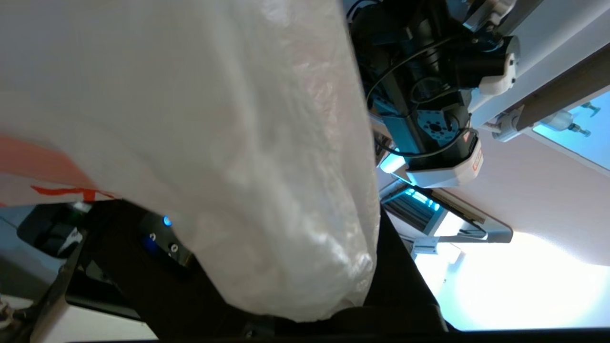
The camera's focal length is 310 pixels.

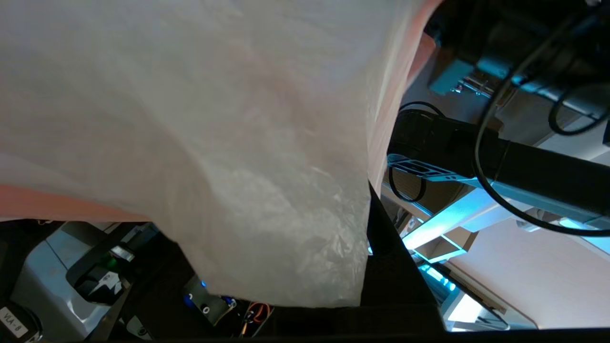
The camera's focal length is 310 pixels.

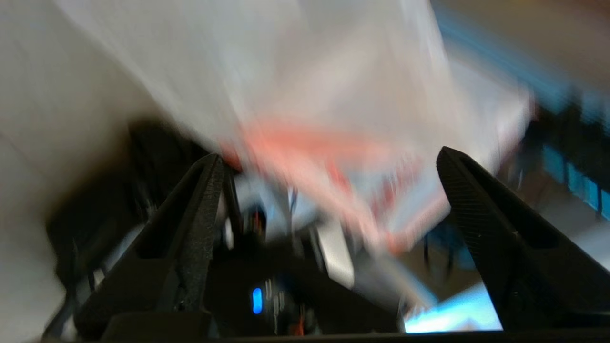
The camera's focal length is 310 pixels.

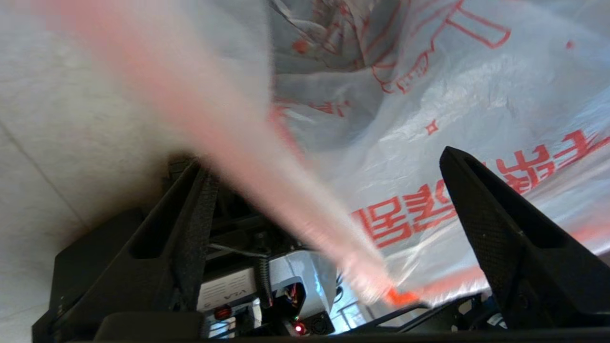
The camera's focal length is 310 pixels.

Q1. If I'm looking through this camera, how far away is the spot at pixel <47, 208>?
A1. 506 mm

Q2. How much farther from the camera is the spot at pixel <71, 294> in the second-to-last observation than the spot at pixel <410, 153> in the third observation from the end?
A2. 111 mm

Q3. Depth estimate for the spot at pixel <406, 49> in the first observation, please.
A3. 334 mm

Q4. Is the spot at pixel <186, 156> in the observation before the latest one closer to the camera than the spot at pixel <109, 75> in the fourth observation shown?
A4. No

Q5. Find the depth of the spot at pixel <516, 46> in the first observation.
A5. 315 mm

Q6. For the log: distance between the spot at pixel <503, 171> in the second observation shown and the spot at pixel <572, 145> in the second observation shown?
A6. 202 mm

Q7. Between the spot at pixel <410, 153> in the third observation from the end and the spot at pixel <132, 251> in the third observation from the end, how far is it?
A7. 482 mm

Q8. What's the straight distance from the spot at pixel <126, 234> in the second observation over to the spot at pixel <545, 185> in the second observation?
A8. 586 mm

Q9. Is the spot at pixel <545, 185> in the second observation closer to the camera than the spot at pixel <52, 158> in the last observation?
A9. Yes

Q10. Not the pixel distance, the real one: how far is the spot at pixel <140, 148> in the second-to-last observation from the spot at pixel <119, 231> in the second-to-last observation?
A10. 171 mm

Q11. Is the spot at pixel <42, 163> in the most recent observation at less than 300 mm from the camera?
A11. No

